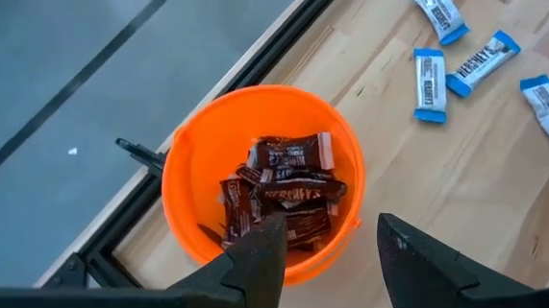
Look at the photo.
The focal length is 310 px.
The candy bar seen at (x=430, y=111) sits 11 inches from the gripper's fingertips.
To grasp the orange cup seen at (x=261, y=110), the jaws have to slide left.
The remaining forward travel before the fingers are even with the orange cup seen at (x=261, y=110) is 7 inches.
